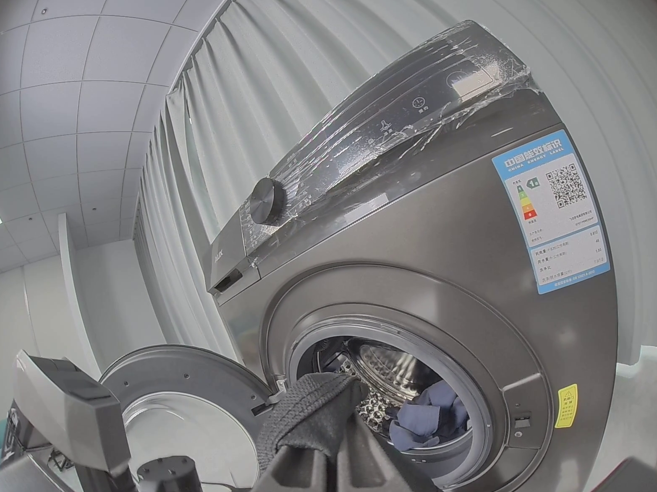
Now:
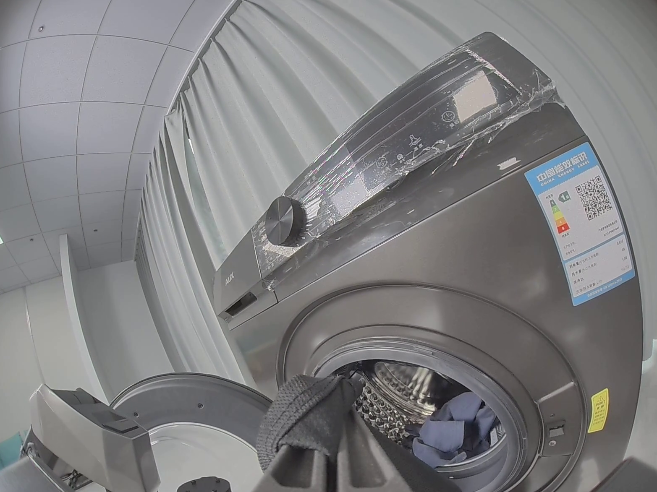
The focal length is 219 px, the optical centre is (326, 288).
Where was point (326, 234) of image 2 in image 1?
[303, 214]
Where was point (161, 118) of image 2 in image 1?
[163, 97]
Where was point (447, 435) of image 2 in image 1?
[422, 419]
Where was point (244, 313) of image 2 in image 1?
[231, 289]
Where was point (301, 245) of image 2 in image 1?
[281, 224]
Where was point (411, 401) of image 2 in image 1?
[394, 385]
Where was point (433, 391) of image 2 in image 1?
[416, 377]
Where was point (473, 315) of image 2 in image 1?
[437, 297]
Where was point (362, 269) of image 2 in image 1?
[334, 248]
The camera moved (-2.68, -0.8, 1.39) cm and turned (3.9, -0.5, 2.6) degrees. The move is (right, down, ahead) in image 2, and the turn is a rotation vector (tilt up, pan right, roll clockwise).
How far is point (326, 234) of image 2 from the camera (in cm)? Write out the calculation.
Match in image 1: (303, 214)
Lens distortion: small
With the camera's turn undone = (303, 214) rotated by (-3.9, 0.5, -2.6) degrees = (302, 231)
Shift in x = 302 - 326 = -24 px
Pixels from centre = 302 - 326 = -24 px
Depth = (focal length × move right - pixels from centre × move ahead) / shift = (219 × (-2.68) - (-24) × 1.39) / (-24) = (-586.92 - (-33.36)) / (-24) = -553.56 / (-24) = 23.1 cm
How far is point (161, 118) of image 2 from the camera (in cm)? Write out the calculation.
Match in image 1: (163, 97)
Lens distortion: too large to triangulate
Estimated depth ≈ 140.8 cm
